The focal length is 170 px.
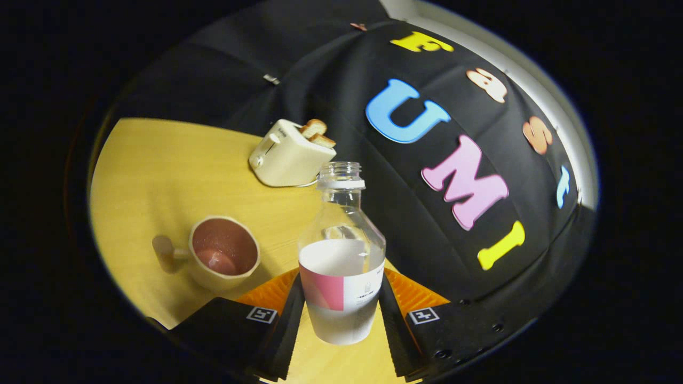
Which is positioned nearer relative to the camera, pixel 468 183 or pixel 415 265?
pixel 468 183

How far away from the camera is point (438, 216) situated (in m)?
0.632

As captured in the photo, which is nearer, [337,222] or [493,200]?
[337,222]

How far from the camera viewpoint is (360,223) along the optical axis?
10.9 cm

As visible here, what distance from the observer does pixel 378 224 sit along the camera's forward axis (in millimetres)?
722

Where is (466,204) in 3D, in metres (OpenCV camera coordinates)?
(0.484, 0.026, 0.587)

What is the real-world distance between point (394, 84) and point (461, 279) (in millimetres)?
1096

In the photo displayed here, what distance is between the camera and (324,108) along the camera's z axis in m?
0.755

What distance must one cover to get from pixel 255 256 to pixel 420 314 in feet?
0.510

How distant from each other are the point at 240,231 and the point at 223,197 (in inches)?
8.43

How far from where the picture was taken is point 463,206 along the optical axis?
1.940ft

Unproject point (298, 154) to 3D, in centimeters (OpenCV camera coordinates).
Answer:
(-11.7, -12.3, 40.4)

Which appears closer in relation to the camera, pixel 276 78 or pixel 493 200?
pixel 493 200

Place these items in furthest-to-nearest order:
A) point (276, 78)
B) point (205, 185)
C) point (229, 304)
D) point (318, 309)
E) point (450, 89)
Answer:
1. point (276, 78)
2. point (450, 89)
3. point (205, 185)
4. point (318, 309)
5. point (229, 304)

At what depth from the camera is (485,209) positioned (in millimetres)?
556

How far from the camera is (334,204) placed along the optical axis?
11.0cm

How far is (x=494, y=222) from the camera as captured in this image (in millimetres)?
542

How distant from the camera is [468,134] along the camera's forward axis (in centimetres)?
54.8

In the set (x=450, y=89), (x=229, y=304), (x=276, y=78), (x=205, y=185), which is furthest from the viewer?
(x=276, y=78)

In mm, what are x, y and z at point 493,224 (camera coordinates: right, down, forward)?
(632, 125, 545)

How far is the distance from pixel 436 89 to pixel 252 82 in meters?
0.916

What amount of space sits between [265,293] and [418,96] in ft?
2.832

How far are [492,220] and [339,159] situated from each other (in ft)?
2.463
